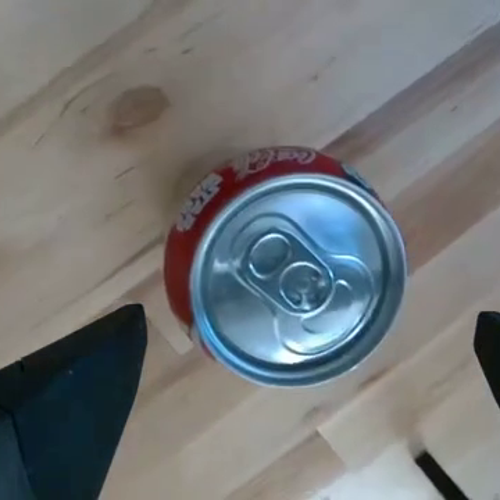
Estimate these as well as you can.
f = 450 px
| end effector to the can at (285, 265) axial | 1.5 inches |
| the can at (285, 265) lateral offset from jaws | 0.3 inches left |
